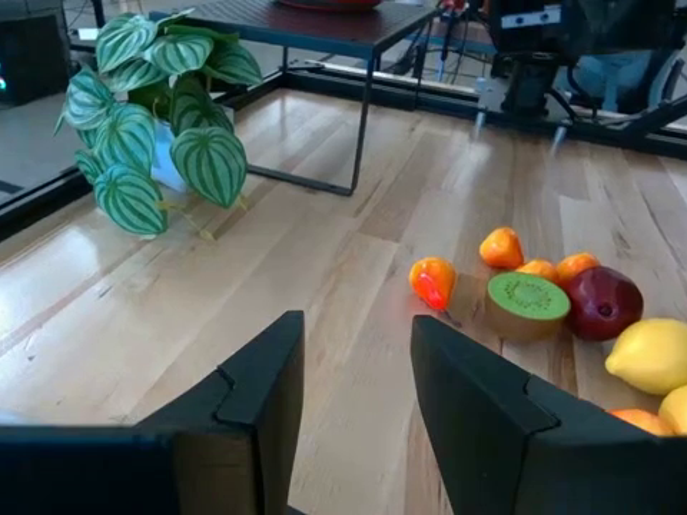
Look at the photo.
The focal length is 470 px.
Prompt: Viewing this photo on a small screen that starts at the top and scrolls down, which of the cut kiwi at (x=525, y=301) or the green striped leafy plant at (x=163, y=57) comes into view last? Format: JSON
Response: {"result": "the cut kiwi"}

Prompt: In a copy of this image mirrored top-to-bottom, is the green striped leafy plant at (x=163, y=57) to the left or right of the dark red apple at (x=606, y=298)? Format: JSON
Response: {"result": "left"}

Prompt: In the camera view, does sliding the yellow lemon at (x=660, y=358) away from the cut kiwi at (x=525, y=301) mean moving it right or left? Format: JSON
Response: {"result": "right"}

Prompt: Pushing the green striped leafy plant at (x=163, y=57) away from the cut kiwi at (x=525, y=301): right or left, camera view? Format: JSON
Response: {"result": "left"}

